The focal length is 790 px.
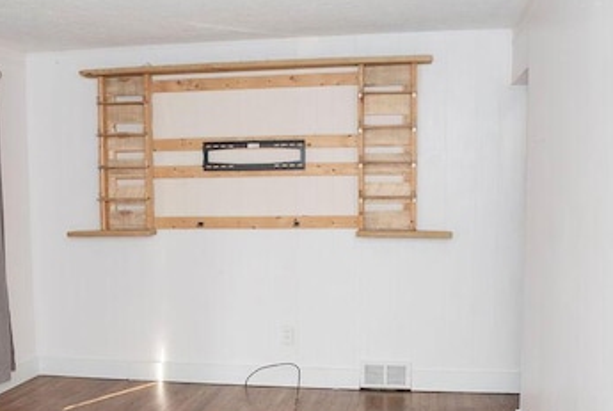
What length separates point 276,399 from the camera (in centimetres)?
519

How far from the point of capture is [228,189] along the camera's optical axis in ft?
18.3

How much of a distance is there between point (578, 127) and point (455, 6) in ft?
6.37

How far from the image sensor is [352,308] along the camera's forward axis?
547 cm

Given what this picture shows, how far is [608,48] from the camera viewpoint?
2458mm

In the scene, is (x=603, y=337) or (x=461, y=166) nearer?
(x=603, y=337)

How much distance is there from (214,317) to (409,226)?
60.0 inches

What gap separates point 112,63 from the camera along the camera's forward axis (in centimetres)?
570

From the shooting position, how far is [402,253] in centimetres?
542

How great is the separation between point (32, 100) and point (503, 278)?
361 cm

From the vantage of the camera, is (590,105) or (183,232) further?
(183,232)

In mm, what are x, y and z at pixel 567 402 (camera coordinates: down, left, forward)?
(747, -983, 3002)

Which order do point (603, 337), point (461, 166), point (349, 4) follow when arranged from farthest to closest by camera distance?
1. point (461, 166)
2. point (349, 4)
3. point (603, 337)

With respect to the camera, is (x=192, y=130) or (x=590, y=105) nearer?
(x=590, y=105)

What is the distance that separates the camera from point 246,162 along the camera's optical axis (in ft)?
18.2

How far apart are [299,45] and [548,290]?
265cm

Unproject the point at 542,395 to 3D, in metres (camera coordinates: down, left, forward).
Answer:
(0.88, -1.09, 3.66)

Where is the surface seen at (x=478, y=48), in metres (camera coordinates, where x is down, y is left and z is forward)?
(-1.01, -1.12, 5.37)

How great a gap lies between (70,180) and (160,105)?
90cm

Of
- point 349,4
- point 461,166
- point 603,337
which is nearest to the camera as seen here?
point 603,337

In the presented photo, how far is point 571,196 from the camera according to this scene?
303cm

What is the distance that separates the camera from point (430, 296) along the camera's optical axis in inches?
212

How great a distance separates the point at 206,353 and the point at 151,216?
107 centimetres
